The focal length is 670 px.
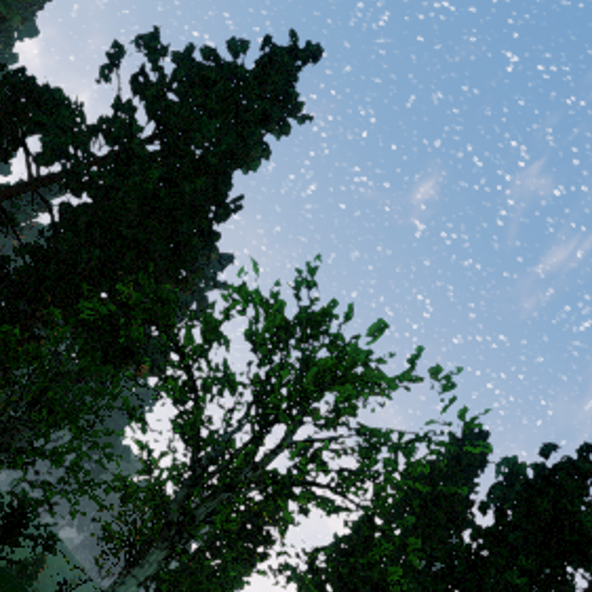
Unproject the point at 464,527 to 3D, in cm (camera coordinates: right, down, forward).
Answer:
(1487, 2068, 5698)

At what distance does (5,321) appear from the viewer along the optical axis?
43.5m

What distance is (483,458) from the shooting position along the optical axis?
6286 cm

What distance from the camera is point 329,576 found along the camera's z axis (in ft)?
171

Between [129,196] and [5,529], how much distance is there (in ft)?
69.6

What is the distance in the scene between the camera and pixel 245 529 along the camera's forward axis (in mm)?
58666

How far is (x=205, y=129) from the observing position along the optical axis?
45705mm

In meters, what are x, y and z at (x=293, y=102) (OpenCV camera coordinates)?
(-0.26, -13.58, 53.88)

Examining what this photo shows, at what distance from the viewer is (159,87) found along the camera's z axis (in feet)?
153

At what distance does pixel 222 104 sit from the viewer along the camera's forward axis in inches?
1774

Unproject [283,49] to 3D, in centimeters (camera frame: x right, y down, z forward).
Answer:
(-103, -1712, 5377)

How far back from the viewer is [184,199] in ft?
145

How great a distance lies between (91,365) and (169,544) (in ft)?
31.6

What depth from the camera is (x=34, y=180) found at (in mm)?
42859
